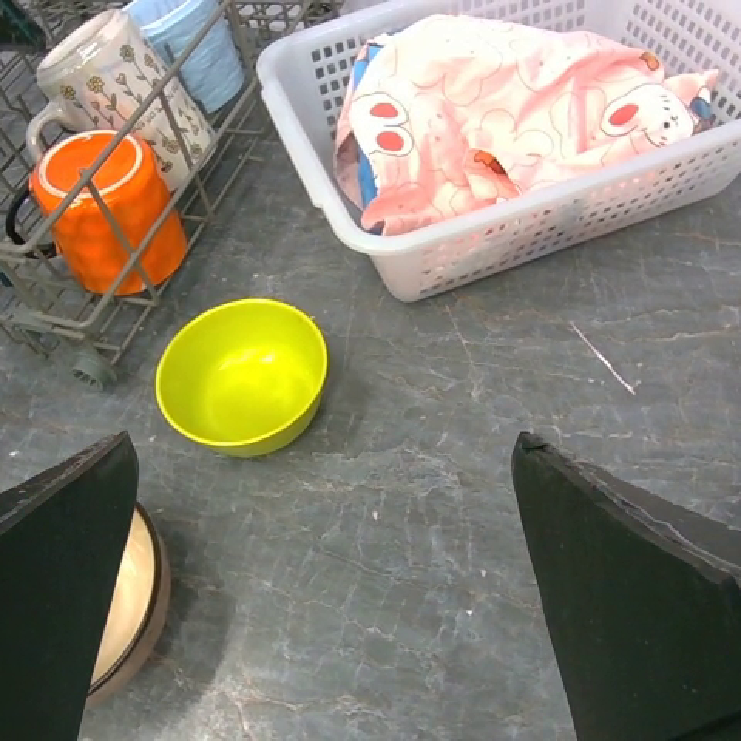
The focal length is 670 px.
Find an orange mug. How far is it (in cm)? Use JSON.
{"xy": [94, 250], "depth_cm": 44.9}
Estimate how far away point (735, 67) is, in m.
0.486
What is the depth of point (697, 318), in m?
0.459
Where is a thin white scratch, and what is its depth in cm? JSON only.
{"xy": [571, 323], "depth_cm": 47.1}
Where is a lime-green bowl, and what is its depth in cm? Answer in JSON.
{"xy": [244, 362], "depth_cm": 48.0}
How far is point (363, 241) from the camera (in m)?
0.399
